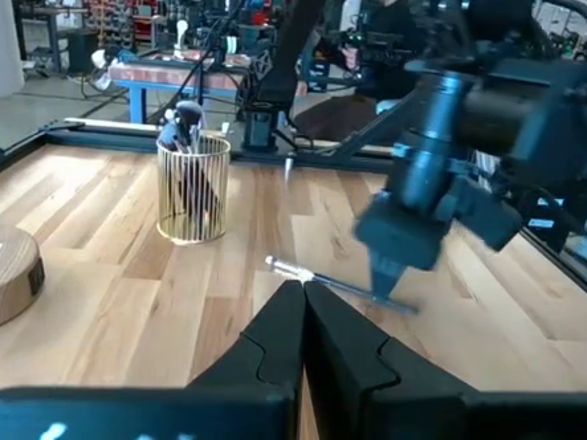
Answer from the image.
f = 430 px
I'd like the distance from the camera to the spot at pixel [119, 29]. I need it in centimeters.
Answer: ~445.7 cm.
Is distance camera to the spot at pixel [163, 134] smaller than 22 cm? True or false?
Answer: False.
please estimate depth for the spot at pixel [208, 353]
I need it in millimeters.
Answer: ~323 mm.
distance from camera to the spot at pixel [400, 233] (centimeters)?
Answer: ~32.6 cm.
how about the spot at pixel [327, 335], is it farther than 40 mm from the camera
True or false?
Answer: True.
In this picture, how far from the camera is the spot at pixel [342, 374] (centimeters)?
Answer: ~7.1 cm.
